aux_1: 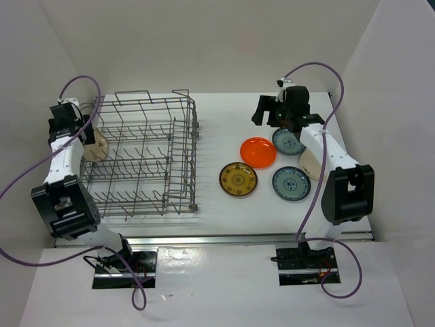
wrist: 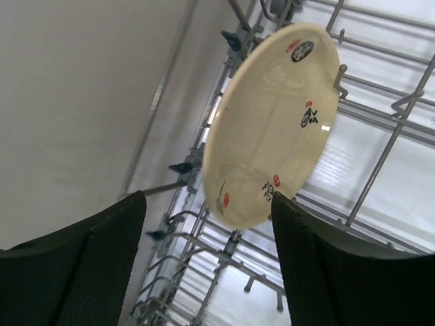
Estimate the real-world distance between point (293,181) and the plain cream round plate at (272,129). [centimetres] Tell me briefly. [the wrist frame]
Looks like 6 centimeters.

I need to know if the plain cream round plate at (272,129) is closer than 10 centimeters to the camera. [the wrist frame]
No.

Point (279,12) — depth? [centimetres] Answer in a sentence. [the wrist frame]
The camera is 26 centimeters from point (279,12).

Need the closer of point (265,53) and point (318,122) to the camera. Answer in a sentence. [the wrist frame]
Point (265,53) is closer.

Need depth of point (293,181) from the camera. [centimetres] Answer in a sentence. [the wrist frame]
I'd estimate 24 centimeters.

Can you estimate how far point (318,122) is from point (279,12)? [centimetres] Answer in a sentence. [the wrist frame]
It's about 12 centimeters.

